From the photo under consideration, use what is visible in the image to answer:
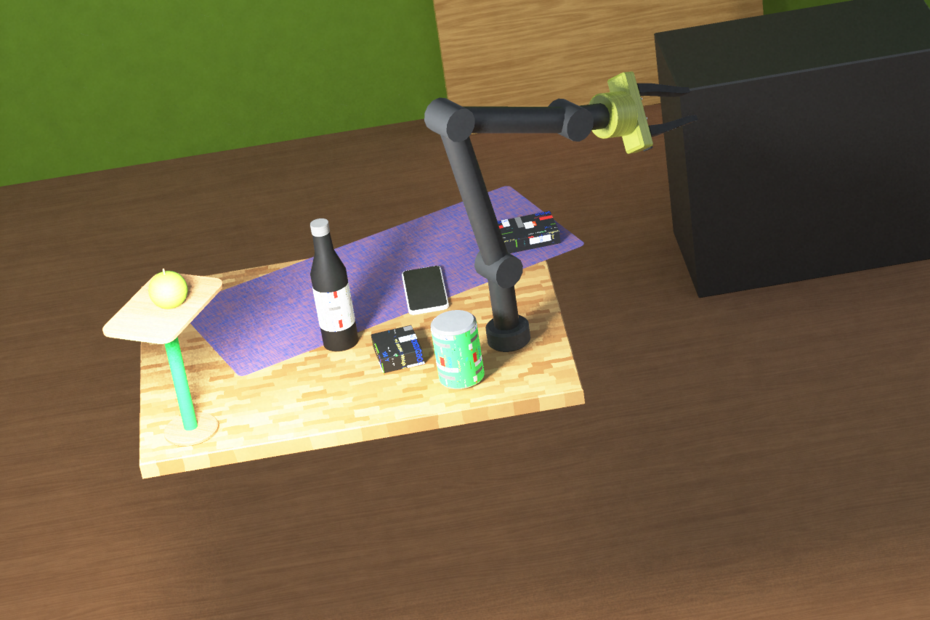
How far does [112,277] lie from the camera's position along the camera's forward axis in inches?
248.73

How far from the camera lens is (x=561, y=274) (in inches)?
237.71

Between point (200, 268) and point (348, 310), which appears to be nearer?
point (348, 310)

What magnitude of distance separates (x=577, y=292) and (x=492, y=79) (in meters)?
0.946

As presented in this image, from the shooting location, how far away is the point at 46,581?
17.104 feet

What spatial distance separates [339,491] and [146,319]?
5.394ft

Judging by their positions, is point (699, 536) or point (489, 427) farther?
point (489, 427)

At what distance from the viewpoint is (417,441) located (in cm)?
548.9

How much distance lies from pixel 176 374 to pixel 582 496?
1565 millimetres

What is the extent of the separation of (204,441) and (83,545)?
4.930 feet

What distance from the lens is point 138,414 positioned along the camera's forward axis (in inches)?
225.79

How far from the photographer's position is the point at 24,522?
213.22 inches

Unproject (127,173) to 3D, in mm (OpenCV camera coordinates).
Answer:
(-943, -383, 6820)

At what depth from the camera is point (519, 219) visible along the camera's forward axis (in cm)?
433.4

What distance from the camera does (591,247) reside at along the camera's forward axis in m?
6.129

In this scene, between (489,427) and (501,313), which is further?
(489,427)

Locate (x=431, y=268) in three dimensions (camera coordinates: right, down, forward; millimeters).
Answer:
(-59, -73, 4261)

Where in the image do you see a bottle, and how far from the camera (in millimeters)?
[331,292], 4020 millimeters
